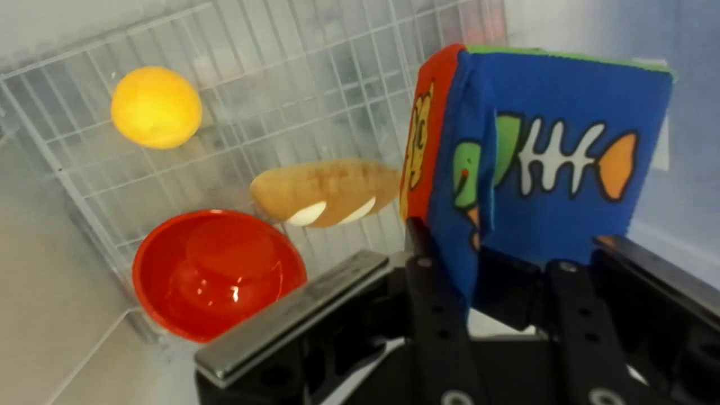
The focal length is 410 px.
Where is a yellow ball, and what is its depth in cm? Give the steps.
Position in the image: (156, 107)
Edge pixels: (139, 145), (174, 72)
Apparent size = sqrt((174 - 139)^2 + (145 - 72)^2) = 81 px
Actual size: about 6.4 cm
Depth = focal length * actual size / apparent size = 410 * 6.4 / 81 = 32.4 cm
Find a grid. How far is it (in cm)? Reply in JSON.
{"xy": [259, 116], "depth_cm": 38.1}
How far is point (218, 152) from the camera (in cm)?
39.1
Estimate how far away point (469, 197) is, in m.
0.125
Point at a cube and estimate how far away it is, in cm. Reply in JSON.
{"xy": [562, 157], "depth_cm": 13.5}
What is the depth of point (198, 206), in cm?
41.1
